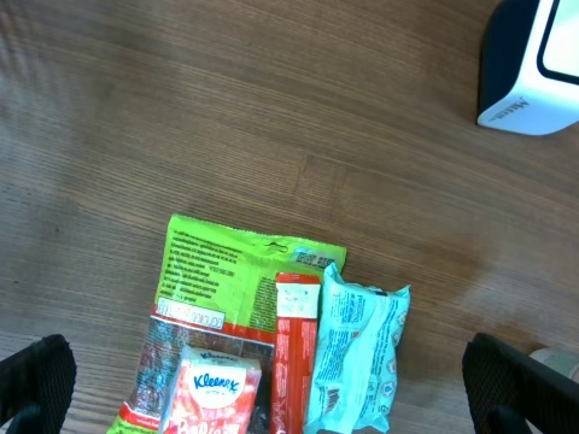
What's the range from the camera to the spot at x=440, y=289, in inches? 14.0in
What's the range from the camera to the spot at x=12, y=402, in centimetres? 7.1cm
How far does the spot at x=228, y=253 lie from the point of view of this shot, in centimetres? 28.6cm
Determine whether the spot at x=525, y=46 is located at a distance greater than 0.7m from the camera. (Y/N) N
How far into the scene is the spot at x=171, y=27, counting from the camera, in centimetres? 31.1cm
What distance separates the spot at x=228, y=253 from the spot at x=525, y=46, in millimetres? 285mm
